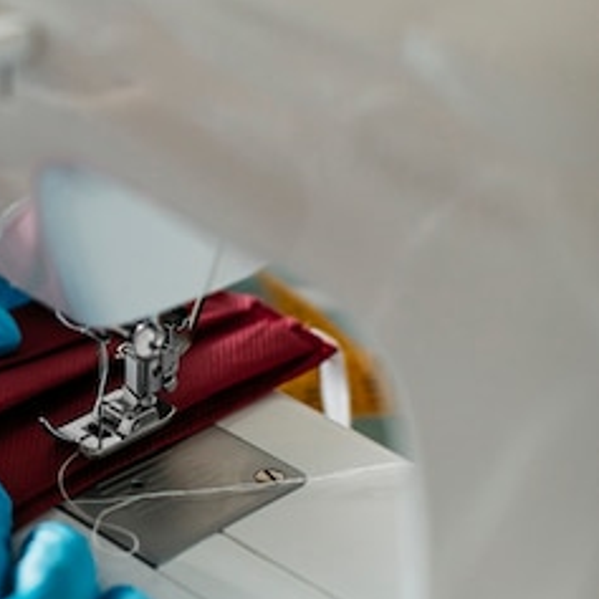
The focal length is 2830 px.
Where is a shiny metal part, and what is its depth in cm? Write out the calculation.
Pixel: (185, 494)
Endpoints: (84, 524), (294, 466)
Size in the image = √((294 − 84)² + (524 − 466)²) = 218 px
Physical size ≈ 6.1 cm
Distance = focal length × physical size ÷ size in the image = 2830 × 6.1 ÷ 218 = 79.2 cm
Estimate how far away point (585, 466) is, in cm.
64.6
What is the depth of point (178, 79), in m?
0.654
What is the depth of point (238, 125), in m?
0.650
